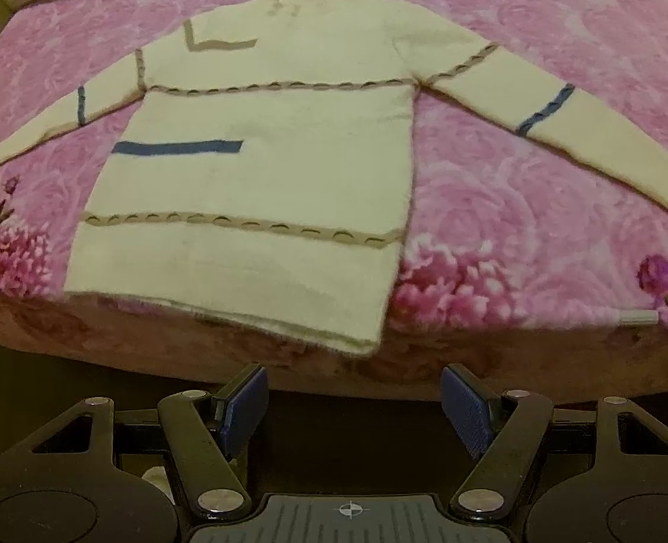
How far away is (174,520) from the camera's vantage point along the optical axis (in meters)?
0.052

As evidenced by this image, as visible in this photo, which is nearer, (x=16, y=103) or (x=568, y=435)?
(x=568, y=435)

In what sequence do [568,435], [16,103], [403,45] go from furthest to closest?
[16,103] > [403,45] > [568,435]

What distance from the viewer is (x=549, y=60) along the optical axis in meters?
0.541

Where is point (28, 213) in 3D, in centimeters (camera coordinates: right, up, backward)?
(-51.1, 9.4, -59.3)

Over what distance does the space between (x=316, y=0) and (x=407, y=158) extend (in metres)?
0.411

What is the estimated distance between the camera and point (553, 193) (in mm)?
451

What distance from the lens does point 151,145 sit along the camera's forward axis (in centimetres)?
57.8

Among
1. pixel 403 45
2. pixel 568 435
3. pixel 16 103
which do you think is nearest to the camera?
pixel 568 435

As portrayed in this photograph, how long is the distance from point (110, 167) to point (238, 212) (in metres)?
0.250

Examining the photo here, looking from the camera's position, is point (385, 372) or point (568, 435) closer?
point (568, 435)

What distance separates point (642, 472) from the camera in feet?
0.175

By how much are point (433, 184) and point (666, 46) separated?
538mm

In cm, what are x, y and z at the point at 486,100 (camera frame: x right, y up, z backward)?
(19.7, 22.2, -51.1)

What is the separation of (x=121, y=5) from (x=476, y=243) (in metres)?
0.985

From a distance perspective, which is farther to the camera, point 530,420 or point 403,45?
point 403,45

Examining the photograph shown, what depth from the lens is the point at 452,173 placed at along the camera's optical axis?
48.7 centimetres

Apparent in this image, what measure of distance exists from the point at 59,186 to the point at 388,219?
1.757ft

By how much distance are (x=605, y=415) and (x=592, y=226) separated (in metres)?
0.430

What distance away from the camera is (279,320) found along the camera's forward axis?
45.1 cm

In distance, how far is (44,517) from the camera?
0.046 metres

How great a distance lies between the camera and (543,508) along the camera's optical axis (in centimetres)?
5.1

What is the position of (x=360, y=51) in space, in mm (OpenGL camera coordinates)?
(37, 323, -583)
